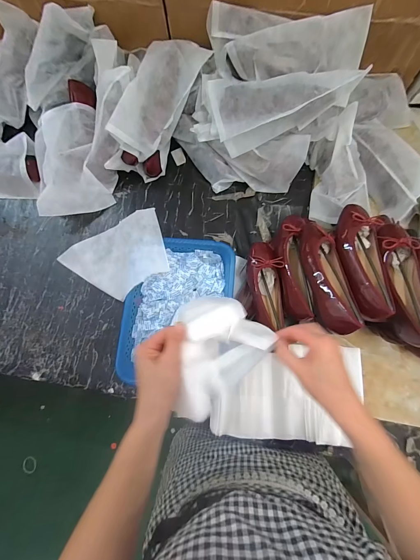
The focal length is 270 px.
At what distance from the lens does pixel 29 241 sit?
0.737 m

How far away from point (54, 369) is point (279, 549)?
62.7 centimetres

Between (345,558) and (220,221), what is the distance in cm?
63.4

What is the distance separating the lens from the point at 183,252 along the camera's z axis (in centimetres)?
64.9

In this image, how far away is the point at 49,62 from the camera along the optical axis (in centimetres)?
66.9

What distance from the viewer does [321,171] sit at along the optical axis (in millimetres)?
670

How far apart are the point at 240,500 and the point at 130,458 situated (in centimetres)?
13.1

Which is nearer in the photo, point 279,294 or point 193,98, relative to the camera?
point 279,294

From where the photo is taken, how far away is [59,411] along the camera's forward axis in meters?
1.397

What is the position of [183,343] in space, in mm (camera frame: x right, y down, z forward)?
(-34, 84, 353)

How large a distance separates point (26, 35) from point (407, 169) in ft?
3.170

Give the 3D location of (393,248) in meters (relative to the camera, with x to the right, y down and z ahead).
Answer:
(0.355, -0.061, 0.518)

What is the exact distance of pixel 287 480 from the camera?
0.406m

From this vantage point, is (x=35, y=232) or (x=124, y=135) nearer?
(x=124, y=135)

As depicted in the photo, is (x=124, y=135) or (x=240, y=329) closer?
(x=240, y=329)

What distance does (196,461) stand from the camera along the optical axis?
541mm

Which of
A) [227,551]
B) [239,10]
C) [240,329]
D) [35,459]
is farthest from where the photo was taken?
[35,459]

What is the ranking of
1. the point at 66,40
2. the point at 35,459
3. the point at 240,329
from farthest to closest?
the point at 35,459
the point at 66,40
the point at 240,329

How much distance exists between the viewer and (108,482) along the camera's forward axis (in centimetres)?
31.1

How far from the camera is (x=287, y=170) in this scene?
2.162 ft

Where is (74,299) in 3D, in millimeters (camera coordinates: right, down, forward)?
(-354, 52, 701)

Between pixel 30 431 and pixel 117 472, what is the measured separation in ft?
4.791

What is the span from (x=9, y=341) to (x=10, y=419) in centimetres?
104.7
